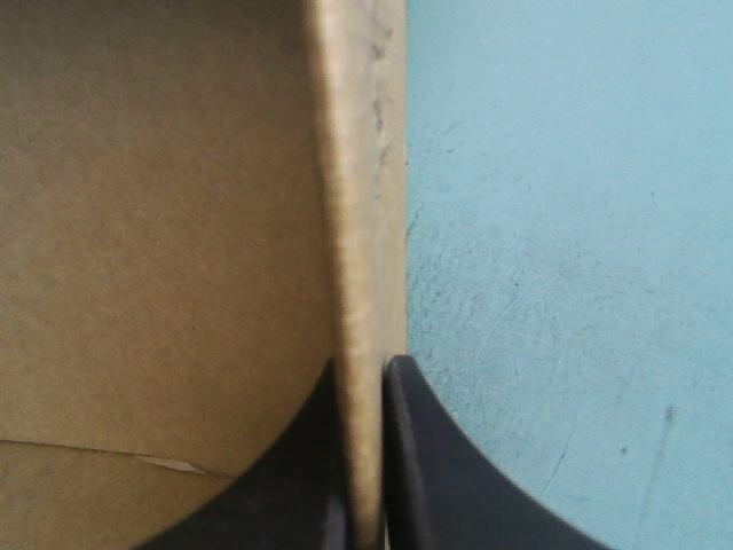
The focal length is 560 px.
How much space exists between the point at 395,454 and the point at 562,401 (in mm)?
297

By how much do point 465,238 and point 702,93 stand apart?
0.21 meters

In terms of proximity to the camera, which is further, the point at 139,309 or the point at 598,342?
the point at 598,342

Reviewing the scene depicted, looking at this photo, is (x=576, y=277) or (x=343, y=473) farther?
(x=576, y=277)

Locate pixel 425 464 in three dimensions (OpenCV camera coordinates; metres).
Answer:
(0.008, 0.030, 0.079)

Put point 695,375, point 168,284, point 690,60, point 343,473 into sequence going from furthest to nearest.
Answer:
point 690,60 > point 695,375 > point 168,284 > point 343,473

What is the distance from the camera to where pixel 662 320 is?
371 millimetres

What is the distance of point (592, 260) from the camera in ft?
1.25

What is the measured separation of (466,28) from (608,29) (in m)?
0.11

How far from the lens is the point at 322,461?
0.259ft

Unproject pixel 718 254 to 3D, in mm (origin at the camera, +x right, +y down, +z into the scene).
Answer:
(238, 4, 384)

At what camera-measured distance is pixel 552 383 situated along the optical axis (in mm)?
359

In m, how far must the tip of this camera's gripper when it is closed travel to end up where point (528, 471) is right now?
0.26

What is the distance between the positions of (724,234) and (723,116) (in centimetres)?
9.1

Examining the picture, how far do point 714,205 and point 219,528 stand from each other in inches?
16.69

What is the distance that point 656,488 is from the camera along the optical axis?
0.34 m

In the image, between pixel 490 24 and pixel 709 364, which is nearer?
pixel 709 364

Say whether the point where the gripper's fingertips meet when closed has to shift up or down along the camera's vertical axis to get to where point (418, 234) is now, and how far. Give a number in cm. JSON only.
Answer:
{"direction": "up", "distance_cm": 4.2}

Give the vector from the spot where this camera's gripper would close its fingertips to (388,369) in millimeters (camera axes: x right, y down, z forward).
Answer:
(3, -9, -12)

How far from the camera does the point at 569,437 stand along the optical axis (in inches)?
13.75

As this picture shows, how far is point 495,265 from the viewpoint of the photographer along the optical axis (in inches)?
15.02

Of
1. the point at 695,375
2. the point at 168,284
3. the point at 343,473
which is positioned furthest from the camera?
the point at 695,375

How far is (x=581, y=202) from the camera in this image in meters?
0.40

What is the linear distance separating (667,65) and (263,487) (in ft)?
1.50

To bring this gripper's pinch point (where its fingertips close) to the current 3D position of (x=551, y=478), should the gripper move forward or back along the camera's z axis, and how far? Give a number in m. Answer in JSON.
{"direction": "forward", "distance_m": 0.220}

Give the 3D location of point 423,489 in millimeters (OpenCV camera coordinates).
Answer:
(7, 31, 73)

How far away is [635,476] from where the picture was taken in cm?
34.3
